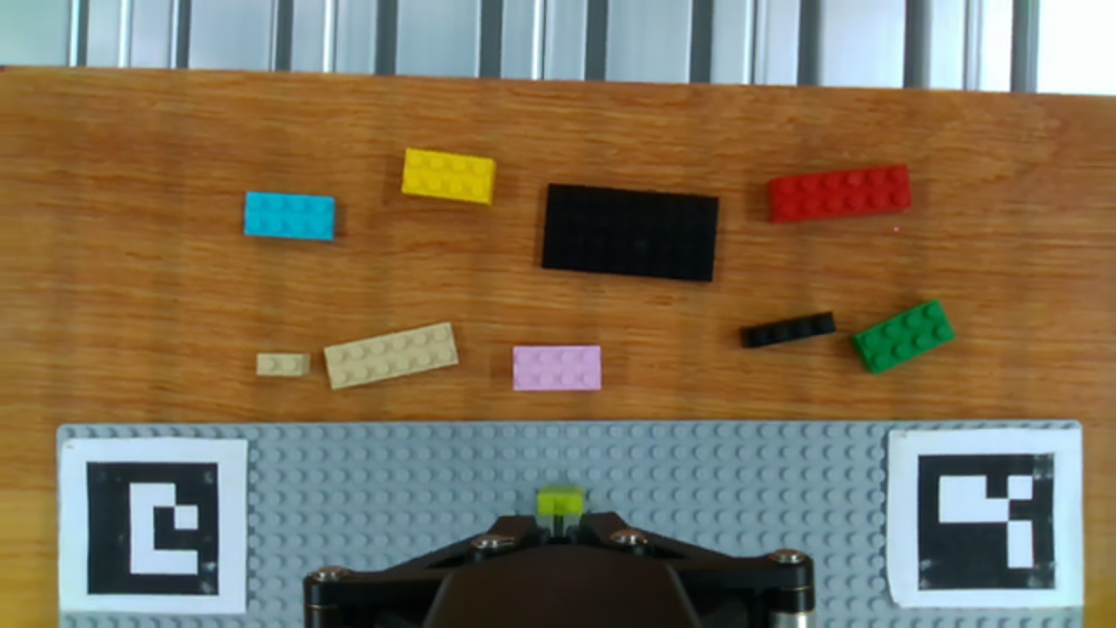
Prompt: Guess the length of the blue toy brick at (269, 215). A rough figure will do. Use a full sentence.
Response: At its longest, the blue toy brick at (269, 215) measures roughly 33 mm.

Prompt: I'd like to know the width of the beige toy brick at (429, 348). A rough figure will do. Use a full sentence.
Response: A gripper closing on the beige toy brick at (429, 348) needs an opening of about 16 mm.

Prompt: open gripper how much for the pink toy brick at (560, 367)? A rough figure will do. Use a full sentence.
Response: The pink toy brick at (560, 367) is roughly 16 mm across.

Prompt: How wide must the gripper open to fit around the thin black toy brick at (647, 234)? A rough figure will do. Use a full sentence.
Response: To fit around the thin black toy brick at (647, 234), the fingers should spread 31 mm.

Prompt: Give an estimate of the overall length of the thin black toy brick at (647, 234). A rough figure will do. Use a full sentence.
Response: At its longest, the thin black toy brick at (647, 234) measures roughly 62 mm.

